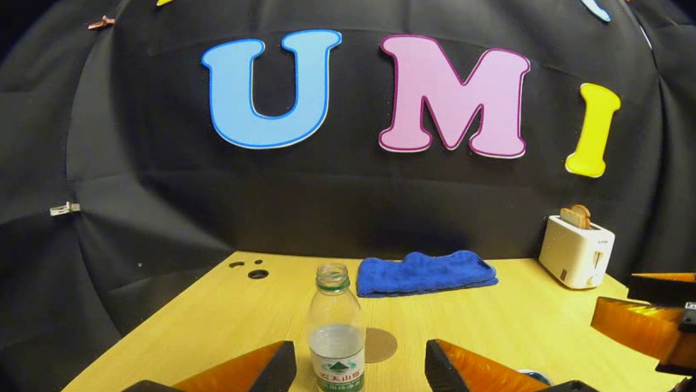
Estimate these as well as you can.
> How far from the camera would you say pixel (130, 280) is?
Options: 30.5 centimetres | 56.4 centimetres
56.4 centimetres
> Give the 3D distance separating pixel (228, 141) and pixel (201, 385).
Options: 31.5 centimetres | 59.1 centimetres
59.1 centimetres
> Pixel (461, 227) nearer to the lens than pixel (265, 292)?
Options: Yes | No
No
